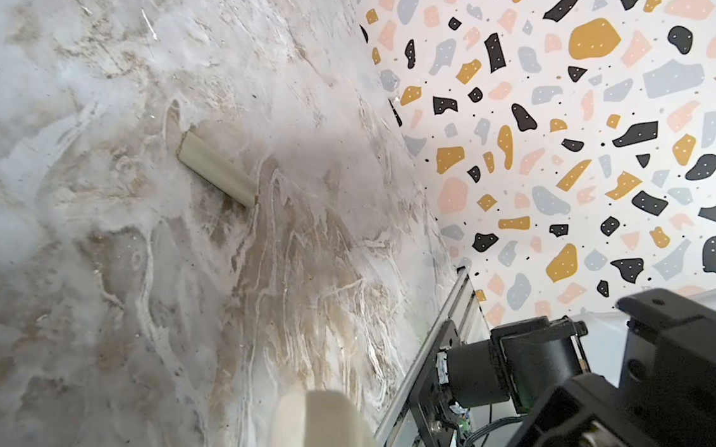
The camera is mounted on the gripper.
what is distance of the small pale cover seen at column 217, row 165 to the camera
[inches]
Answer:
10.7 inches
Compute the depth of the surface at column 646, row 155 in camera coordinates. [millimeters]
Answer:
676 millimeters
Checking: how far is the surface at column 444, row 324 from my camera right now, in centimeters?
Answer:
55.8 centimeters
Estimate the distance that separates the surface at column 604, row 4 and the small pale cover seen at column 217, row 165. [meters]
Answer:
0.653 meters
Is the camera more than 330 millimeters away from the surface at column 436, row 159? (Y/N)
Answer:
Y
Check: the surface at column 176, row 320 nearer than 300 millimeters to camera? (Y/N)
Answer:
Y
